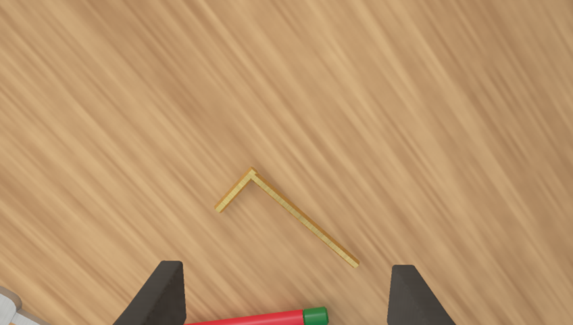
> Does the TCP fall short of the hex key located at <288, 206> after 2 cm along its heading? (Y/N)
Y
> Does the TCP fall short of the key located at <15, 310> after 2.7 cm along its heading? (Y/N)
Y
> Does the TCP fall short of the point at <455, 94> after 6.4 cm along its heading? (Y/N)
N
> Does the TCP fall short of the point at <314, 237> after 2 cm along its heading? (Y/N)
Y
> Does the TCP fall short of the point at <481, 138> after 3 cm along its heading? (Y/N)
Y
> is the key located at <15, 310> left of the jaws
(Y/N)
Y
